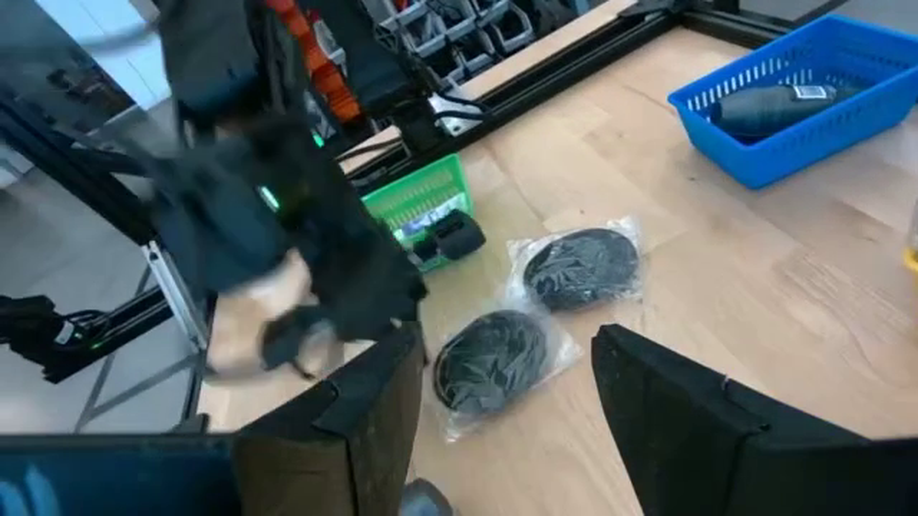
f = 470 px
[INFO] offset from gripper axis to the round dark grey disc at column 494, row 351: 15 mm to the right, 141 mm down
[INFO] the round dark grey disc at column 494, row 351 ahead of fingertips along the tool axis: 227 mm
